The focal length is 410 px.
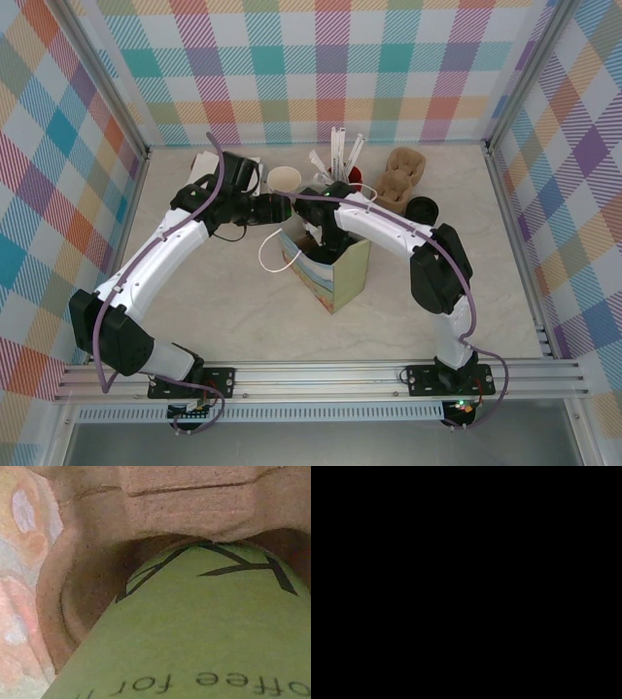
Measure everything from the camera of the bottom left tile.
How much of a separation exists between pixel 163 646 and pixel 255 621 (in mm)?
21

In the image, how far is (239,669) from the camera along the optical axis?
67 mm

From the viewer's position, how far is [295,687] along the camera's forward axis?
64mm

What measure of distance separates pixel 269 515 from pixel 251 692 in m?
0.06

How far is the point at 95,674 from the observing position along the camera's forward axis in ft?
0.25

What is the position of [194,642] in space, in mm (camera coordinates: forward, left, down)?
(76, -7, 11)

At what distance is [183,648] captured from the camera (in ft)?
0.24

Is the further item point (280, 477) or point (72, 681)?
point (280, 477)

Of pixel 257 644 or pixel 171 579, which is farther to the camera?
pixel 171 579

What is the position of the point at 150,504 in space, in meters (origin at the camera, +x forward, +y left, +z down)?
(0.110, 0.001, -0.020)

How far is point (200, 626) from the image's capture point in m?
0.08

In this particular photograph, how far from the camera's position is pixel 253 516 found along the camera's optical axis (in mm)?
109

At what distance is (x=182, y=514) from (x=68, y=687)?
0.06 meters

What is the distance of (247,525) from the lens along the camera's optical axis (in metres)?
0.11

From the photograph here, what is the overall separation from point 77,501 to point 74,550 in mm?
13

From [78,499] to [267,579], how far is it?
0.05 meters

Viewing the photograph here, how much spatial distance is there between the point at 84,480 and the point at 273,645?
0.07 metres

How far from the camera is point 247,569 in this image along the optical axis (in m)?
0.11

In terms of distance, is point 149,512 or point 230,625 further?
point 149,512

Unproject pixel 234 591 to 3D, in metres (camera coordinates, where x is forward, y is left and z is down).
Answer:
(0.096, -0.019, 0.002)

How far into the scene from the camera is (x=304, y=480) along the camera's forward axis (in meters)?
0.11
